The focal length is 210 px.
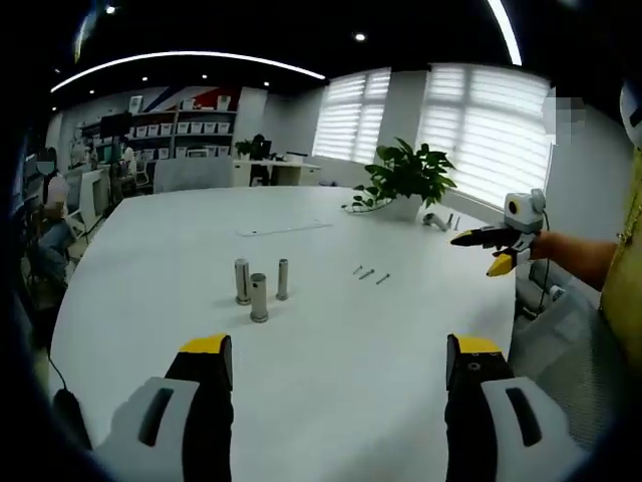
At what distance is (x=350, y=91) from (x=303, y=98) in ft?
5.32

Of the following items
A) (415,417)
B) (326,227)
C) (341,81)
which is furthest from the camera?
(341,81)

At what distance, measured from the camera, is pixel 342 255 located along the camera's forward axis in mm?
479

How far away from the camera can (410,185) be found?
0.81 metres

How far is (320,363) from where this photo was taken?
21.4cm

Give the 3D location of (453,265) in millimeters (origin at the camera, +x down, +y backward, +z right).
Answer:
(59, -544, 338)

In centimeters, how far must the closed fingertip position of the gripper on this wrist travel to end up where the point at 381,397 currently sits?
12.9

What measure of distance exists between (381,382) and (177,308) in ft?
0.92

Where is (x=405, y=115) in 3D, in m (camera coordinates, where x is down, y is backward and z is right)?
(-1.772, -2.422, 0.952)

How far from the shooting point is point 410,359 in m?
0.23

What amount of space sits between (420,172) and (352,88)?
3464 mm

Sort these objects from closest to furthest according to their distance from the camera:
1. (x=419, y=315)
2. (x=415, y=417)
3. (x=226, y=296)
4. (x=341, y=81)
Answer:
1. (x=415, y=417)
2. (x=226, y=296)
3. (x=419, y=315)
4. (x=341, y=81)

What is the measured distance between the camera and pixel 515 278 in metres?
0.54

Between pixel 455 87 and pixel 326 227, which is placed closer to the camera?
pixel 326 227

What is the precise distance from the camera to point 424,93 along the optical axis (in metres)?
2.12

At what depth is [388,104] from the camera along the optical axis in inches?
101.85

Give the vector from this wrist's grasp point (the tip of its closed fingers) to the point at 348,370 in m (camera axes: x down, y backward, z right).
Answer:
(0.083, -0.095, 0.010)

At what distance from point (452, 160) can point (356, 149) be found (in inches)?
66.99

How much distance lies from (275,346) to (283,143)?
5676 mm

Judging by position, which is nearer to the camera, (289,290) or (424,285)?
(289,290)

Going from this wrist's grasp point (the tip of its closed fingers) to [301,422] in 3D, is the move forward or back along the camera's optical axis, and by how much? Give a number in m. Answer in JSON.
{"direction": "forward", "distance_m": 0.026}

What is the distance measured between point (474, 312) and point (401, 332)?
7.54 inches

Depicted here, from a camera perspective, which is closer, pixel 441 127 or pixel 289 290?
pixel 289 290

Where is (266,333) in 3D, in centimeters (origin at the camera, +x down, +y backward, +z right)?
(11.0, -23.6, -8.7)

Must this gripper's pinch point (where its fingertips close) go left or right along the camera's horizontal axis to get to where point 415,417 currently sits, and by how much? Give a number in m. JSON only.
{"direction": "right", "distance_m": 0.079}

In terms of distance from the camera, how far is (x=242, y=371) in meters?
0.18

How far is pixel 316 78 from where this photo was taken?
3.67 meters
